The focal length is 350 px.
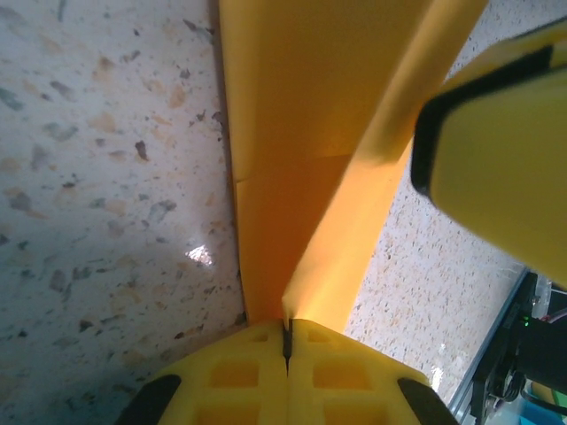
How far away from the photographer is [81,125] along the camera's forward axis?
55mm

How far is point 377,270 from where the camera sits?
13.7 cm

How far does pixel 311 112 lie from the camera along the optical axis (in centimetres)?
8.0

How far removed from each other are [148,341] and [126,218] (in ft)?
0.09

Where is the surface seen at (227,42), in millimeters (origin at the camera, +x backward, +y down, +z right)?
(-69, -34, -11)

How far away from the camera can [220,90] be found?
0.237ft

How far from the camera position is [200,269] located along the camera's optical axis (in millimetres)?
77

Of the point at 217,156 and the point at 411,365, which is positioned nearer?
the point at 217,156

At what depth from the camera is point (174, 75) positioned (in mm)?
65

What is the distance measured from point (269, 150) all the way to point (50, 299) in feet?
0.17

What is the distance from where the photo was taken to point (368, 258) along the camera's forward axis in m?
0.13

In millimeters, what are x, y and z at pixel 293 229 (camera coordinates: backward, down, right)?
(-88, 5, 3)

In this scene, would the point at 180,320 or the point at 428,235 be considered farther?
the point at 428,235

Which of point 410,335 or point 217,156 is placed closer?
point 217,156

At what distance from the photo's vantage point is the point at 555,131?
0.122 ft

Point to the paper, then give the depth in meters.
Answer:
(292,132), 0.081 meters

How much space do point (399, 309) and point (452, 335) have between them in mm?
102

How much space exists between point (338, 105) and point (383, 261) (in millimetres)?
79
